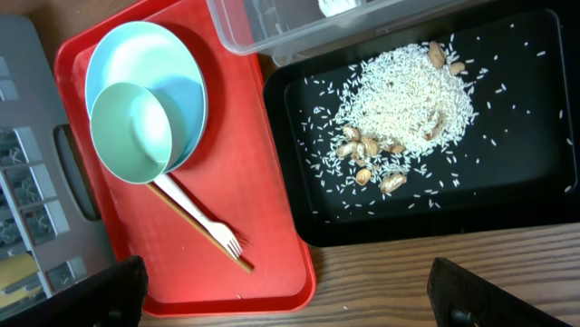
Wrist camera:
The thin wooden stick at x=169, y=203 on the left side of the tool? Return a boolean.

True

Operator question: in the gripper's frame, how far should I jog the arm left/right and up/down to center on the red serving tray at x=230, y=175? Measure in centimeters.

Aligning the claw with the red serving tray at x=230, y=175 in the end effector's frame takes 7.2 centimeters to the left and 9.6 centimeters down.

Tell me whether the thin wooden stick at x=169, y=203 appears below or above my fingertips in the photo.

In the photo, the thin wooden stick at x=169, y=203 is above the fingertips.

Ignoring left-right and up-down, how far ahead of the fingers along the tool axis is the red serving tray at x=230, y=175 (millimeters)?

About 254 millimeters, forward only.

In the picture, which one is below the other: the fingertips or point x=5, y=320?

Point x=5, y=320 appears below the fingertips in the picture.

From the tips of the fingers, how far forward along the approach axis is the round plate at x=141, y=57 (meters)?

Around 0.315 meters to go.

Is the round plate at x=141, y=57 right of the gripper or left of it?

It's left for the round plate at x=141, y=57.

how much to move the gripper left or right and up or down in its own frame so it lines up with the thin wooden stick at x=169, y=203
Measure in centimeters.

Shift 16.1 centimeters to the left and 14.4 centimeters down.

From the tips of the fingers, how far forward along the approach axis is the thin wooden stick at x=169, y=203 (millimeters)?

Roughly 266 millimeters ahead of the tips.

